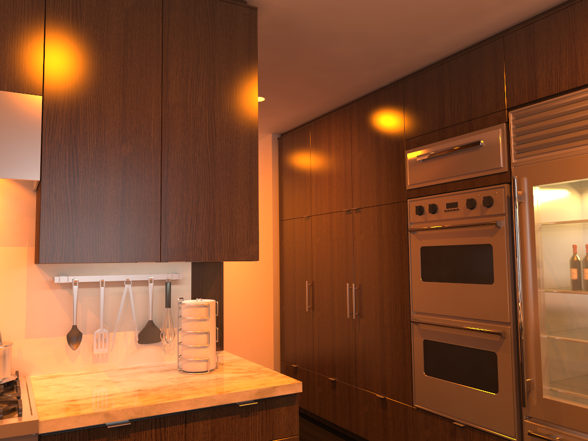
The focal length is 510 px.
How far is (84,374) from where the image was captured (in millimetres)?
2108

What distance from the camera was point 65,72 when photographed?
1.94 m

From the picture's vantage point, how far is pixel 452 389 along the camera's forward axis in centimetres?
291

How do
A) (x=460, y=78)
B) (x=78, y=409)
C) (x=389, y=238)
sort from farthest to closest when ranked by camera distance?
(x=389, y=238), (x=460, y=78), (x=78, y=409)

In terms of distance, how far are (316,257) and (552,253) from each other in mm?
2111

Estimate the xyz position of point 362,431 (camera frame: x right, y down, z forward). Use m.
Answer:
(0.49, 1.51, 3.65)

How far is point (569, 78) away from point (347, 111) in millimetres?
1788

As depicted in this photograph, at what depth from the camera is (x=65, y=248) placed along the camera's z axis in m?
1.90

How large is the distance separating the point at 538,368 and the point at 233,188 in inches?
66.1

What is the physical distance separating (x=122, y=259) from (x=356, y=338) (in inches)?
86.4

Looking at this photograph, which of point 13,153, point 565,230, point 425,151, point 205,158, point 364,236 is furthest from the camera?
point 364,236

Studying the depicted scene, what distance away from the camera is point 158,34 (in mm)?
2132

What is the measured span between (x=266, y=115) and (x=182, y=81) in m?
2.14

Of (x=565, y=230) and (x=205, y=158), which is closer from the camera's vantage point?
(x=205, y=158)

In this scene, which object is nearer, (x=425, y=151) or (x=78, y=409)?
(x=78, y=409)

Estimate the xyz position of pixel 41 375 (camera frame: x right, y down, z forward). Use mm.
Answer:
(-1036, 636, 2086)

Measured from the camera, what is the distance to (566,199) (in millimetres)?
2363

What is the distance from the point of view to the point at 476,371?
2.77 meters

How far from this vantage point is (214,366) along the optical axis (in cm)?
213

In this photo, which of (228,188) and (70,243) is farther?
(228,188)

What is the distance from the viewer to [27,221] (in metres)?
2.11

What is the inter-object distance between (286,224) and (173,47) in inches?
107

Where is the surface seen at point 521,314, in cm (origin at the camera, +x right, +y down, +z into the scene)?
(111, 46, 247)
